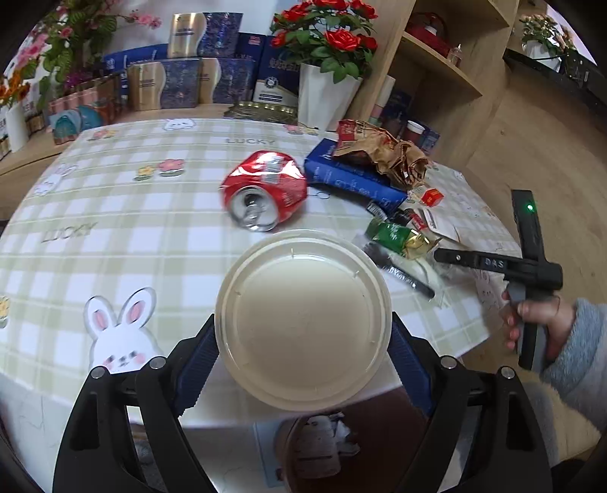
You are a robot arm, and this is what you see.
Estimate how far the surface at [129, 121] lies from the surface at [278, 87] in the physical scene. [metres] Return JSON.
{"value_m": 0.506}
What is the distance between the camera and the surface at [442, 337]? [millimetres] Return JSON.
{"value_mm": 216}
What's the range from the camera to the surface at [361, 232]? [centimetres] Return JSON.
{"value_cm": 29.5}
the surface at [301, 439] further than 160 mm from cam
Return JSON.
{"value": true}
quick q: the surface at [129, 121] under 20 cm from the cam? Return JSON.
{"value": false}
